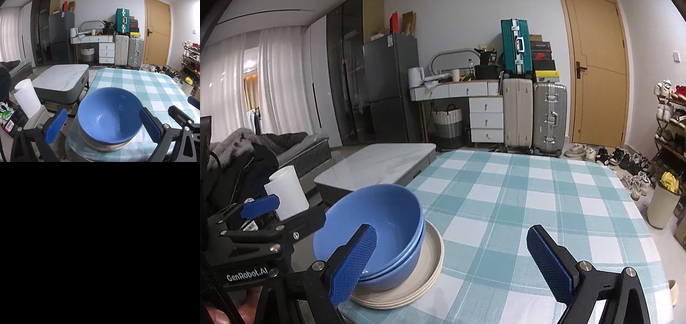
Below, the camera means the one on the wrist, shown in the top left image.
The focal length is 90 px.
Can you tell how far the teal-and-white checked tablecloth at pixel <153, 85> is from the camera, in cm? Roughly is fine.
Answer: 51 centimetres
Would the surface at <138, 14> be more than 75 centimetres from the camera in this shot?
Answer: yes
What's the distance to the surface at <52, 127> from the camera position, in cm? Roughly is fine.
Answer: 7 centimetres
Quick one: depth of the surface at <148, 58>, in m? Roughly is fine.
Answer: 2.18 metres
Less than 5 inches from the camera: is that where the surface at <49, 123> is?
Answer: yes
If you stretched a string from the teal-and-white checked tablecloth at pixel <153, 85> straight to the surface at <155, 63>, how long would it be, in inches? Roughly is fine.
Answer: 89 inches
